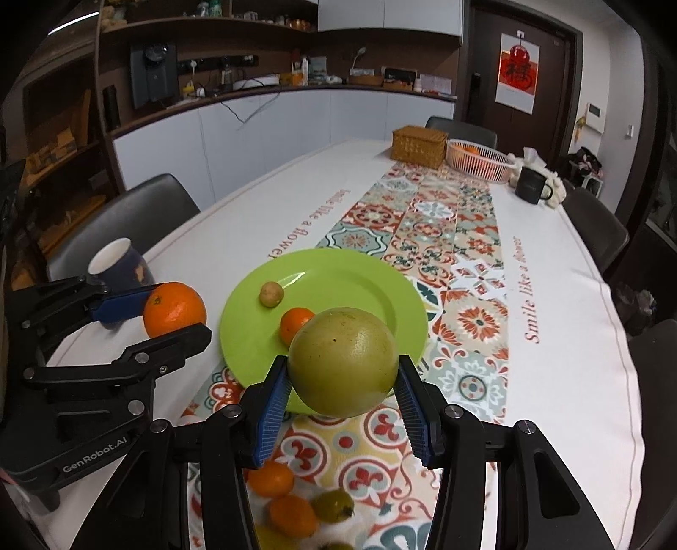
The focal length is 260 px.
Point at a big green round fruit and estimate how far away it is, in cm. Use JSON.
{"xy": [344, 354], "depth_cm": 9.8}
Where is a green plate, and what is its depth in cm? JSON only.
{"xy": [318, 279], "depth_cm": 32.5}
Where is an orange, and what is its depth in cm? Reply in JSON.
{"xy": [174, 306], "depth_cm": 12.3}
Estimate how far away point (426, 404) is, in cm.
8.3
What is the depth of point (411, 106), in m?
1.405
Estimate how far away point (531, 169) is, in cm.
56.4
